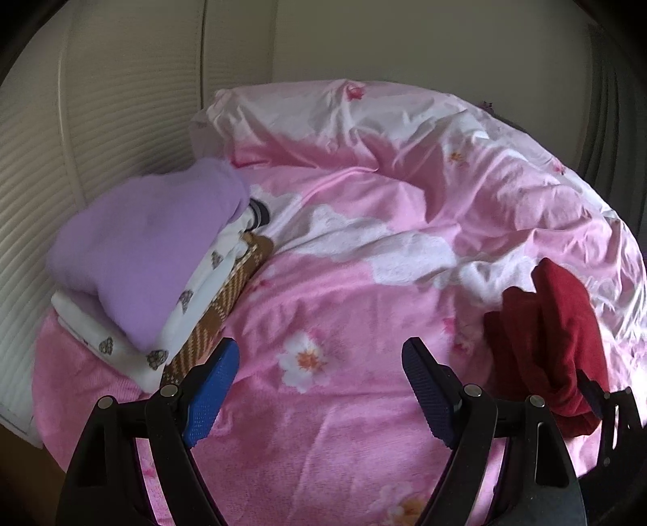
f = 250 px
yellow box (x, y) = yellow box not visible
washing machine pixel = no washing machine visible
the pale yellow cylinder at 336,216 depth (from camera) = not in view
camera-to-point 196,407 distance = 6.6 centimeters
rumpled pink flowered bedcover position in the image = 344,283
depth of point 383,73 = 146.8 centimeters
